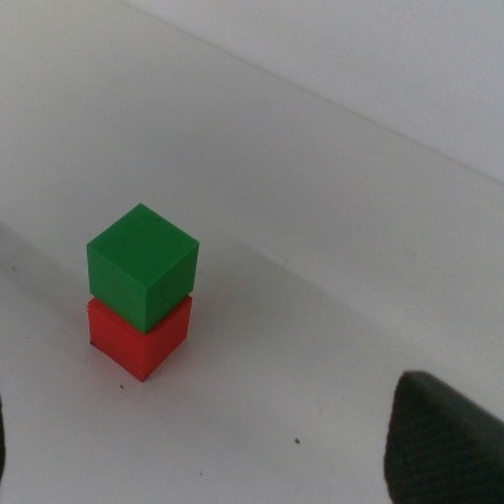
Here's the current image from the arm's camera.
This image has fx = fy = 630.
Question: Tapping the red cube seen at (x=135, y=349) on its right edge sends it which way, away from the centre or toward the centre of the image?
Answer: away from the centre

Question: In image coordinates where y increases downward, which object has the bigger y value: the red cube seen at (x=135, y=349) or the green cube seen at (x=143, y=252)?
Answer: the red cube

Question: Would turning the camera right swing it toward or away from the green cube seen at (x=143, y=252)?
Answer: away from

